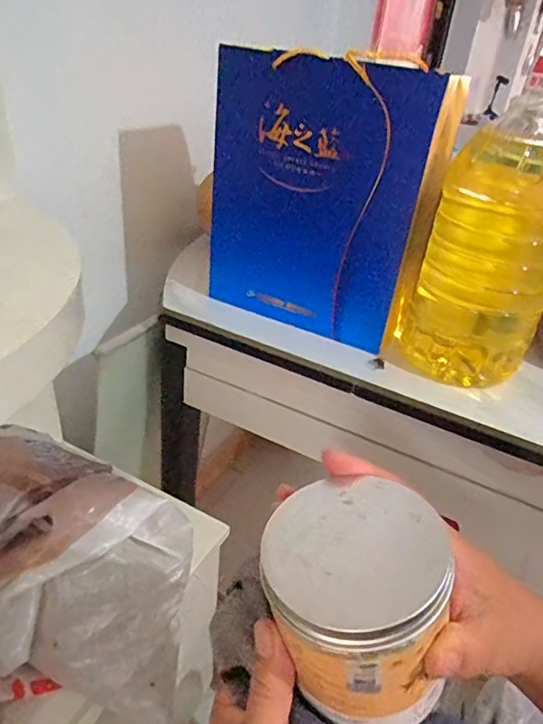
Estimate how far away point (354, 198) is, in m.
0.630
